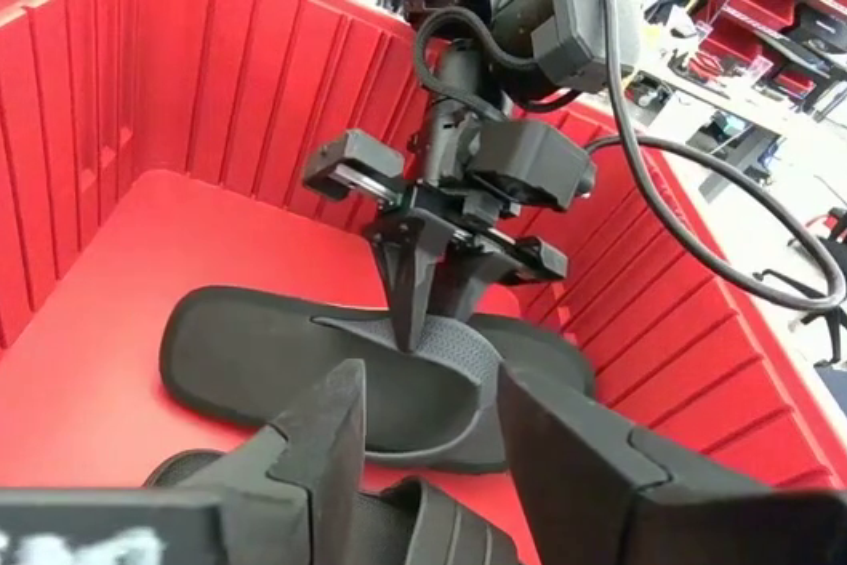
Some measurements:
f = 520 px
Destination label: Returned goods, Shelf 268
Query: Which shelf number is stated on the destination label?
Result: The destination label states shelf 268.
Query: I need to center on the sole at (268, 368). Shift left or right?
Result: left
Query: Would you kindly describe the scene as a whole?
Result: A dark robotic gripper reaches into a large red bin and touches the grey strap of a dark slipper. Other dark footwear lies nearby, and the jaws of another gripper appear in the foreground. A cluttered work area is visible beyond the bin at the upper right.
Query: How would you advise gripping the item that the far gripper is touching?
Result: Gently, by its grey strap
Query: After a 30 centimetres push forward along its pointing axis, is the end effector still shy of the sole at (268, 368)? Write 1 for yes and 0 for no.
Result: 0
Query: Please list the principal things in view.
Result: Dark slippers, red bin, robotic grippers, cable
